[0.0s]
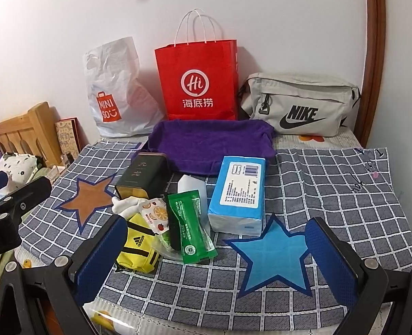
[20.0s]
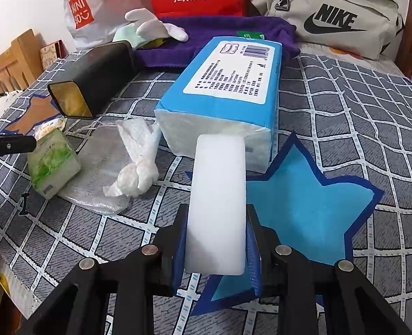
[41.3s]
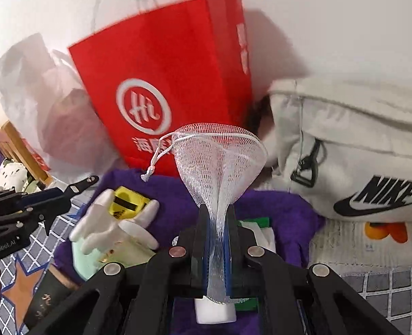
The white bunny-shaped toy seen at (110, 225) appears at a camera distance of 26.6 centimetres.
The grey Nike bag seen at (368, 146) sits 17.5 centimetres from the camera.
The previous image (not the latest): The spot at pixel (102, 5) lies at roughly 33.3 centimetres from the camera.
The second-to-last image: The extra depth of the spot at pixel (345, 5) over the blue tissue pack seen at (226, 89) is 10.4 centimetres.
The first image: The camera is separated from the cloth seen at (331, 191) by 39.3 centimetres.
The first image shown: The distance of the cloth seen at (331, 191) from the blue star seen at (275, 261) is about 20.8 centimetres.
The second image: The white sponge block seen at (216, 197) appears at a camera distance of 9.1 centimetres.
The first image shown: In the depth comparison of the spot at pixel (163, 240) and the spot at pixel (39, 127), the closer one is the spot at pixel (163, 240).
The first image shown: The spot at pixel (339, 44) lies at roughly 51.2 centimetres from the camera.
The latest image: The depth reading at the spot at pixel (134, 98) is 25.0 centimetres.
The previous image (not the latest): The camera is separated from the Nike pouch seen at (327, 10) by 27.8 centimetres.
